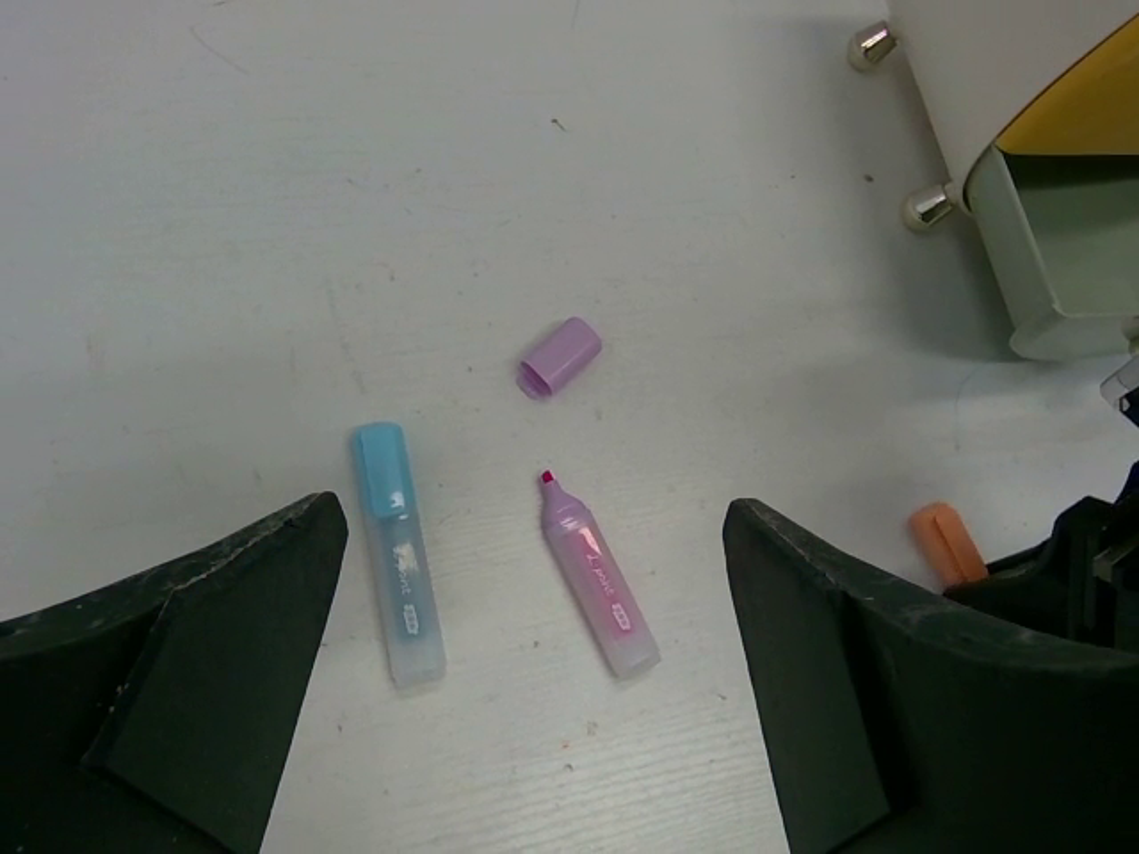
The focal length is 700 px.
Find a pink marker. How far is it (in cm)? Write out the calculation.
Position in the image: (572, 529)
Edges: (543, 475), (641, 671)
Size in pixels = √((641 − 543)² + (671 − 475)²) = 219 px
Actual size ≈ 10.2 cm
Distance = focal length × actual size ÷ size in pixels = 700 × 10.2 ÷ 219 = 32.6 cm
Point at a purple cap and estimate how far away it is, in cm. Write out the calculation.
Position in the image: (559, 356)
Edges: (523, 389), (591, 329)
Size in pixels = √((591 − 523)² + (389 − 329)²) = 91 px
Actual size ≈ 4.6 cm
Distance = focal length × actual size ÷ size in pixels = 700 × 4.6 ÷ 91 = 35.4 cm
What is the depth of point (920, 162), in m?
0.46
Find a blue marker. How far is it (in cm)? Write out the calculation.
Position in the image: (417, 659)
Edges: (373, 424), (421, 682)
Size in pixels = √((421 − 373)² + (682 − 424)²) = 262 px
Actual size ≈ 11.7 cm
Distance = focal length × actual size ÷ size in pixels = 700 × 11.7 ÷ 262 = 31.3 cm
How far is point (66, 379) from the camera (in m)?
0.31
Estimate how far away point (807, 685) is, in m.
0.10
